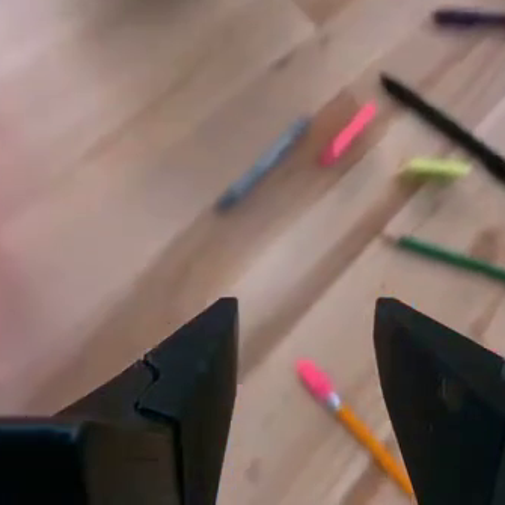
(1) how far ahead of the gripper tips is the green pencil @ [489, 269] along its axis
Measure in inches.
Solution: around 8.7 inches
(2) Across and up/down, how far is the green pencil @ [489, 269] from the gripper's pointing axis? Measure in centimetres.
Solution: 14.4 centimetres to the right / 8.3 centimetres down
